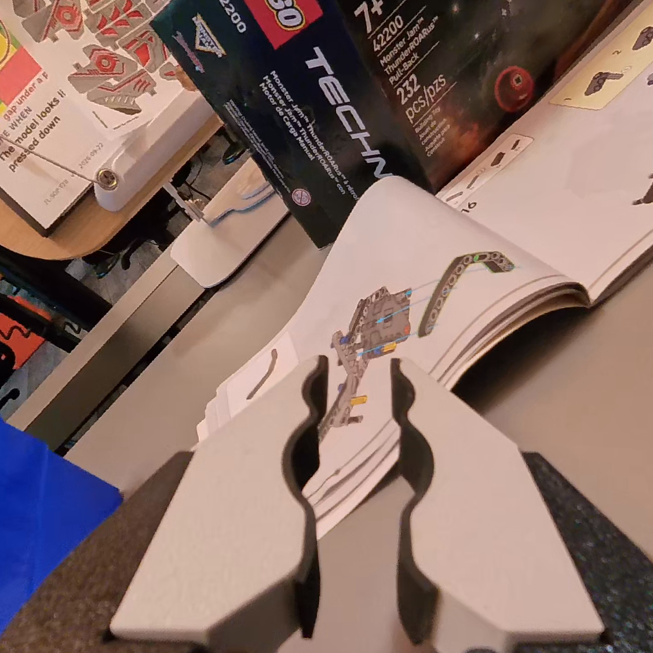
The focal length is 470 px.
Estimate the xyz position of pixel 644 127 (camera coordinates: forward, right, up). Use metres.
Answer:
(0.213, 0.139, 0.083)

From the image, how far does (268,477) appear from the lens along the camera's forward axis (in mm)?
86

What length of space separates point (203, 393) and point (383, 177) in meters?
0.17

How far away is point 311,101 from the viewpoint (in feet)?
0.84

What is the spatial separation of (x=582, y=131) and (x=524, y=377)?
13.8 cm

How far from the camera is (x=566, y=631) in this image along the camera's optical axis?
0.179 ft

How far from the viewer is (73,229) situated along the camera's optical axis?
12.40 inches

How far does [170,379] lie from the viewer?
0.35 meters

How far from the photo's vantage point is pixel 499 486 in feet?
0.27

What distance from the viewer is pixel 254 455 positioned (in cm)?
9.3

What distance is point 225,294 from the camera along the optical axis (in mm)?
379

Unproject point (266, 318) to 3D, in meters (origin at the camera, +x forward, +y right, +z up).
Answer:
(0.316, -0.039, 0.001)

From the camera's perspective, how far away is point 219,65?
262mm

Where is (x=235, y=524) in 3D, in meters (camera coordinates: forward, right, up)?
(0.076, -0.015, -0.034)
